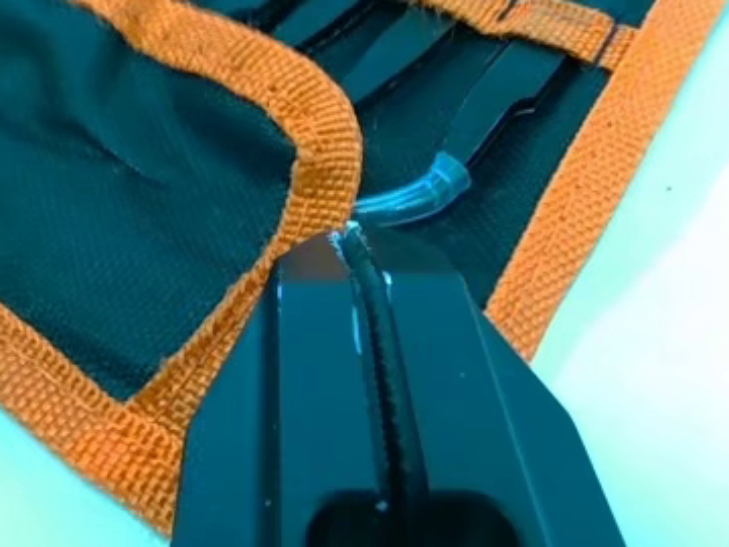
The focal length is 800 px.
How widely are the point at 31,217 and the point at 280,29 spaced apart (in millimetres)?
52

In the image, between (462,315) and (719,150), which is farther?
(719,150)

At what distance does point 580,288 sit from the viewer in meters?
0.114

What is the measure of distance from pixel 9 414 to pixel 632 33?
0.110 meters

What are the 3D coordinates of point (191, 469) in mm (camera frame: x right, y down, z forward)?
(-14, 15, 62)

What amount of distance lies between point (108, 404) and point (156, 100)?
0.166 ft

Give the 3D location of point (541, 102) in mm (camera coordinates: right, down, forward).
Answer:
(27, -26, 124)

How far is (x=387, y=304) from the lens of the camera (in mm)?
73

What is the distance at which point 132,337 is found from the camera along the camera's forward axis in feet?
0.334

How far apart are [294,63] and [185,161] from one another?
0.023 m

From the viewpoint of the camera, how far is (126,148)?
0.384ft

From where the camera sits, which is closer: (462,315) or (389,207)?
(462,315)

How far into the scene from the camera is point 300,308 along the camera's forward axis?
7.3cm

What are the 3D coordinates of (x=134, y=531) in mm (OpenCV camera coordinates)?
(-28, 31, 96)

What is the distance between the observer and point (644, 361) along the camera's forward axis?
11.0 centimetres

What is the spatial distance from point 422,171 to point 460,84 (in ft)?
0.064

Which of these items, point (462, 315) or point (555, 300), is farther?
point (555, 300)

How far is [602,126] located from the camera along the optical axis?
122 mm

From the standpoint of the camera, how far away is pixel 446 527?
0.061 meters

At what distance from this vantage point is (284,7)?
135 mm

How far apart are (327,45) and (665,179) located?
0.188ft
